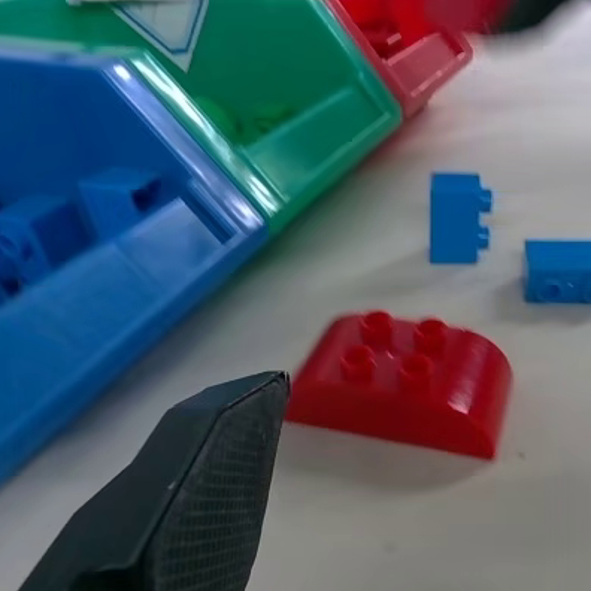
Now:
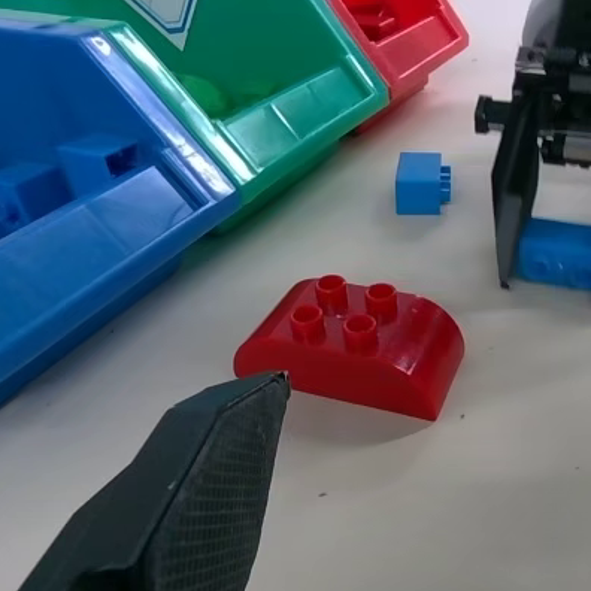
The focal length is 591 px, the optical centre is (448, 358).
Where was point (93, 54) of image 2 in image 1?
[115, 85]
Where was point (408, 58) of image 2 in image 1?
[417, 75]
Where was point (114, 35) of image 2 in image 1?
[135, 63]
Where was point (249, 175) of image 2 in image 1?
[277, 205]
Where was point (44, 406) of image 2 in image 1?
[76, 458]
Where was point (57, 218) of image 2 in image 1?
[89, 261]
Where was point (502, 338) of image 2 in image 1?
[548, 367]
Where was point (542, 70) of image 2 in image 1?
moved
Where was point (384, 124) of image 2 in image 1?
[393, 142]
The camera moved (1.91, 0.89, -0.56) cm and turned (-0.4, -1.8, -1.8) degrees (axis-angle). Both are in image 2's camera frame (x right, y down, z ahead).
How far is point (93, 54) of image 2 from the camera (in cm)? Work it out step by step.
Match in image 1: (115, 85)
Lens distortion: too large to triangulate
Depth ≈ 17.3 cm
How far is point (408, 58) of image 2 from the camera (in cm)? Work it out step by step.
Match in image 1: (417, 75)
Lens distortion: small
With the camera's turn undone = (417, 75) rotated by (0.4, 1.8, 1.8) degrees = (445, 70)
Shift in x = 445 − 408 = 37 px
Pixels from centre = 445 − 448 = -3 px
Depth = (focal length × move right − pixels from centre × move ahead) ÷ shift = (591 × 1.91 − (-3) × (-0.56)) ÷ 37 = (1128.81 − 1.68) ÷ 37 = 1127.13 ÷ 37 = 30.5 cm
